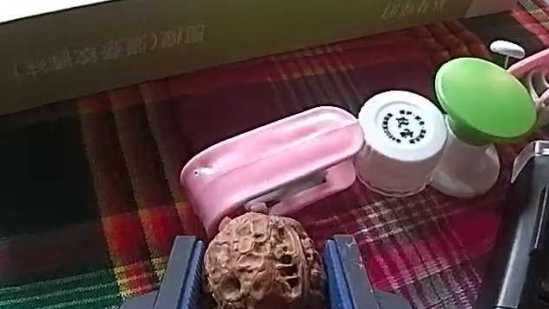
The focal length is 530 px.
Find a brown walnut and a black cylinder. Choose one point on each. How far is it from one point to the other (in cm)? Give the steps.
Brown walnut: pixel (261, 289), depth ~ 10.5 cm
Black cylinder: pixel (536, 249), depth ~ 12.6 cm
Difference in the image plane ~ 7.3 cm
Depth difference = 12.6 - 10.5 = 2.1 cm
Distance = sqrt(difference in the image plane**2 + depth difference**2) = sqrt(7.3**2 + 2.1**2) = 7.6 cm
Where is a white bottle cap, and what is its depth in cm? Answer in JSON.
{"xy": [400, 128], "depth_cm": 14.9}
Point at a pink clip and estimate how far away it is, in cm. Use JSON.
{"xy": [268, 168], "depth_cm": 13.1}
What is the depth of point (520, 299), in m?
0.118
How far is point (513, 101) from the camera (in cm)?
14.8
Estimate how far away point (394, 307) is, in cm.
9.2
